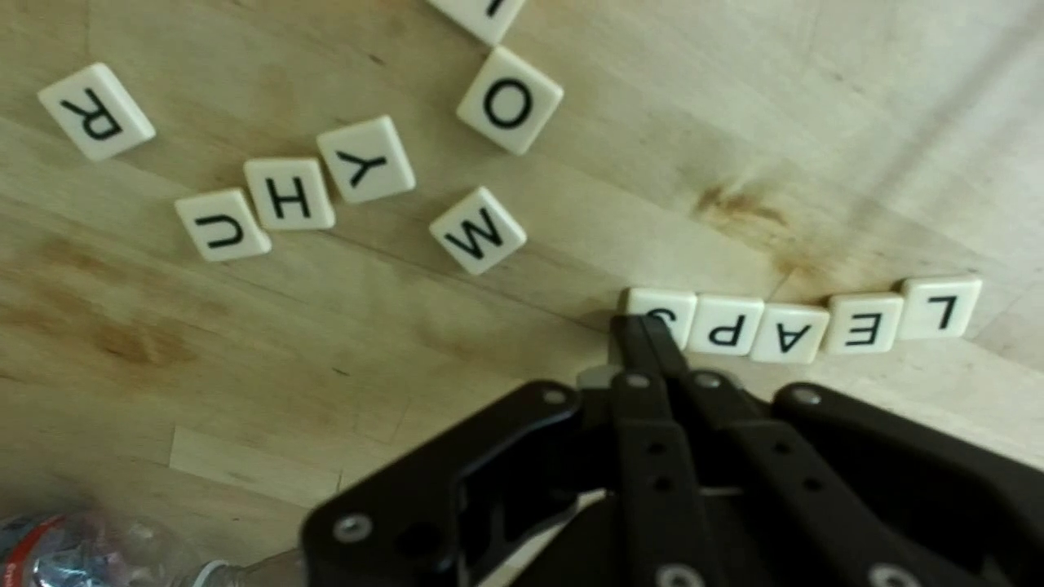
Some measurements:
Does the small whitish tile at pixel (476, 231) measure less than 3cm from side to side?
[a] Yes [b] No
a
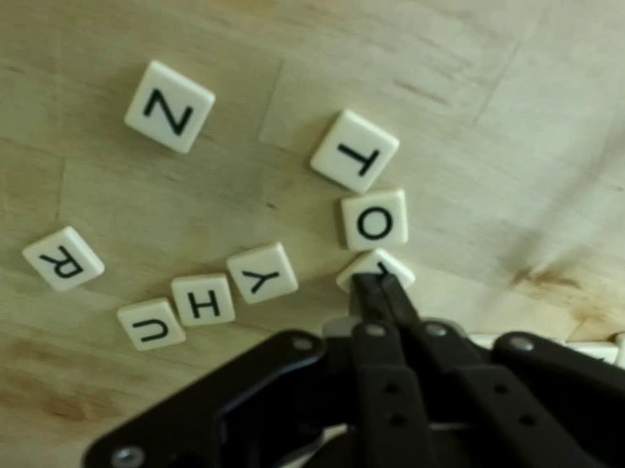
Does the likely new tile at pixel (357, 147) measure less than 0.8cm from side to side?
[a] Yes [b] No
b
